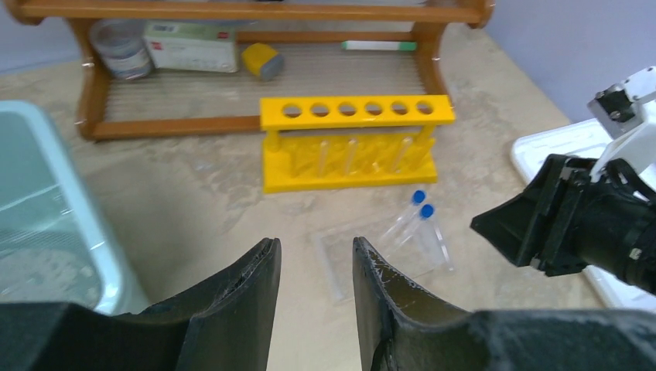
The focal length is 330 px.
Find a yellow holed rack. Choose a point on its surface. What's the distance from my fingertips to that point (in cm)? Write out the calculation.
Where the fingertips would meet: at (316, 243), depth ~ 14.8 cm
Yellow holed rack: at (310, 161), depth ~ 42.0 cm
Ahead = object depth - fingertip depth = 42.0 - 14.8 = 27.2 cm
Right of the fingertips ~ -2.0 cm
Down from the fingertips ~ -5.8 cm
Total distance = sqrt(ahead**2 + right**2 + down**2) = sqrt(27.2**2 + (-2.0)**2 + (-5.8)**2) = 27.9 cm
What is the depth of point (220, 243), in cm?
38.5
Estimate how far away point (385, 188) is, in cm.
44.8
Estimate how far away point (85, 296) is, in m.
0.312
